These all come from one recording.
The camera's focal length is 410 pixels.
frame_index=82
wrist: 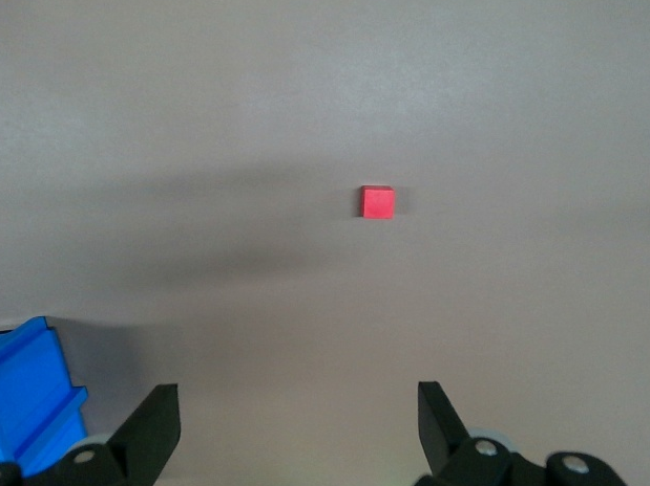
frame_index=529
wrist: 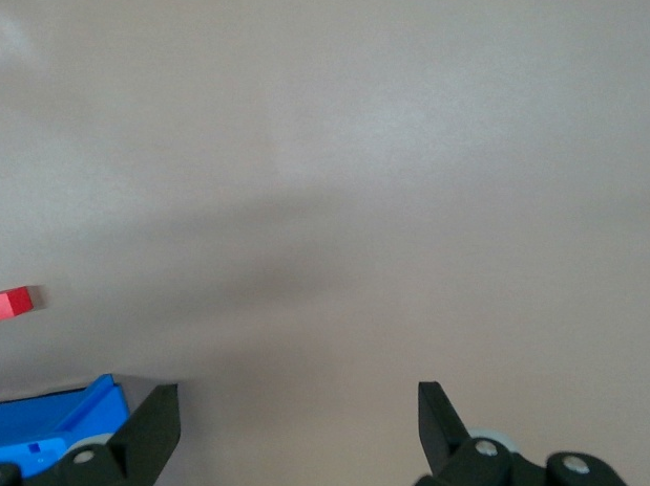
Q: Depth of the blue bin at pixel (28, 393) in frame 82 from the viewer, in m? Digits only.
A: 0.496
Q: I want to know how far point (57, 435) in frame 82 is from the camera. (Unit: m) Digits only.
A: 0.534
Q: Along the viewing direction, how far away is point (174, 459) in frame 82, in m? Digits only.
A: 0.627
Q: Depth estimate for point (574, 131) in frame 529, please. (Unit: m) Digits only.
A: 0.518
